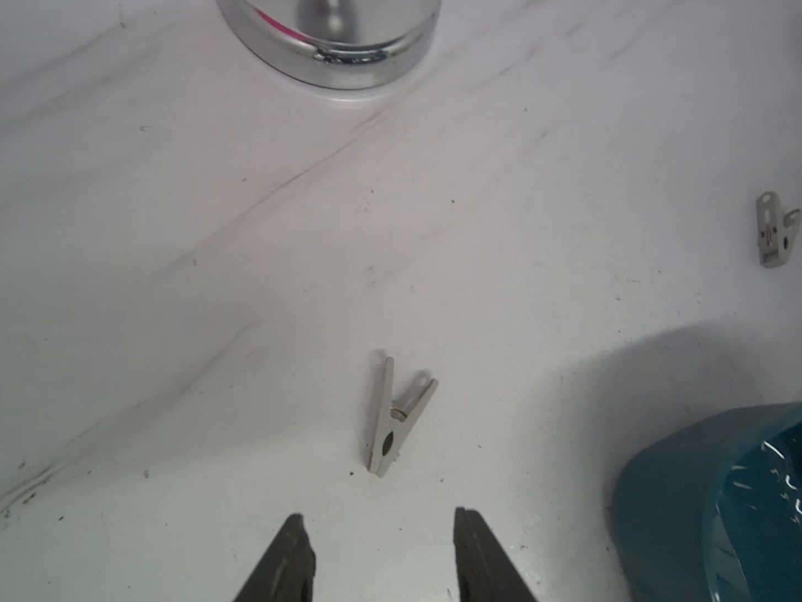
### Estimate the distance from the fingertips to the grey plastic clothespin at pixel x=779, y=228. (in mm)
379 millimeters.

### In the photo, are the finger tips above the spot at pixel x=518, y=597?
Yes.

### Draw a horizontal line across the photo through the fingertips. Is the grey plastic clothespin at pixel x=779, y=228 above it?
Yes.

